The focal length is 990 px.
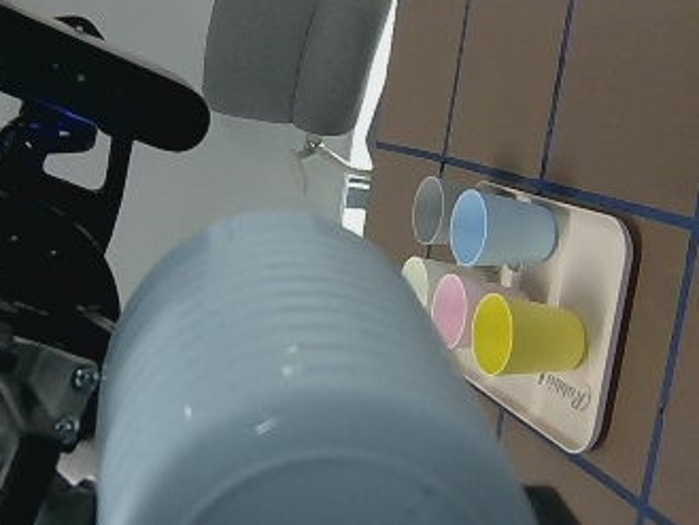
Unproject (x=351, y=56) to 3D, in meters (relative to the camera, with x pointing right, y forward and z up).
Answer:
(0.006, 2.329, 0.488)

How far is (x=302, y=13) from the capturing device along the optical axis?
7.705ft

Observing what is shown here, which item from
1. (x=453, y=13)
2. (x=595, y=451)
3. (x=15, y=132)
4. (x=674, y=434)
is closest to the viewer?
(x=15, y=132)

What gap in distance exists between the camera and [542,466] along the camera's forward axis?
1.013m

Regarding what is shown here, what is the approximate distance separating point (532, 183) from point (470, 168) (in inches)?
5.60

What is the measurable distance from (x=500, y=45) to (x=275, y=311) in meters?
1.049

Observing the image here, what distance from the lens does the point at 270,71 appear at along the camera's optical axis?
2.360 m

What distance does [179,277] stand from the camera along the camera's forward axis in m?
0.173

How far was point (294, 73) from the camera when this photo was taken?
2.380 metres

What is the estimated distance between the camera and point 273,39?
7.682 ft

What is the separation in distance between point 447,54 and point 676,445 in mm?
620

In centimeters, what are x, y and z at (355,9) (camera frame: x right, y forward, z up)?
(1.7, 231.5, 59.7)

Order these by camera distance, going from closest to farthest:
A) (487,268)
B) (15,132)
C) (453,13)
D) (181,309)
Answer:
1. (181,309)
2. (15,132)
3. (487,268)
4. (453,13)

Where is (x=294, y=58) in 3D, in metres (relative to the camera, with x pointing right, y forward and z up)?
(-0.132, 2.371, 0.494)

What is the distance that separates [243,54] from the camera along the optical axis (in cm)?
232.6

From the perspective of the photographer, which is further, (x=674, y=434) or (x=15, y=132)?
(x=674, y=434)

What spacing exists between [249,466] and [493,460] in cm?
3.1

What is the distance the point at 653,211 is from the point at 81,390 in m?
0.740

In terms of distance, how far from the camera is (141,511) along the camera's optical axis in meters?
0.124

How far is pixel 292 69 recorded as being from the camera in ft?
7.793

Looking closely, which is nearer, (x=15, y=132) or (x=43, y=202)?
(x=43, y=202)

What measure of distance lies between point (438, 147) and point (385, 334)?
115.1 centimetres

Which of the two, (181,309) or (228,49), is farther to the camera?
(228,49)
